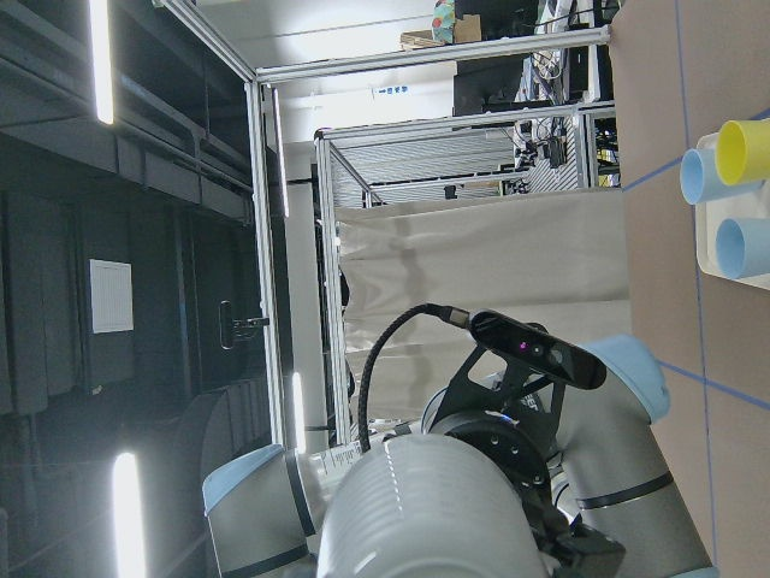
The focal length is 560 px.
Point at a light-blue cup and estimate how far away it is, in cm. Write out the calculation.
Location: (741, 237)
Edge pixels: (742, 218), (742, 277)
Apparent size = 277 − 218 = 59 px
Actual size ≈ 7.0 cm
Depth = focal length × actual size ÷ apparent size = 560 × 7.0 ÷ 59 = 66.4 cm
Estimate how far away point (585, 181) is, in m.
1.95
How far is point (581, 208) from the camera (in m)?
1.89
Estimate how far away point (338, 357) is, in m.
2.00
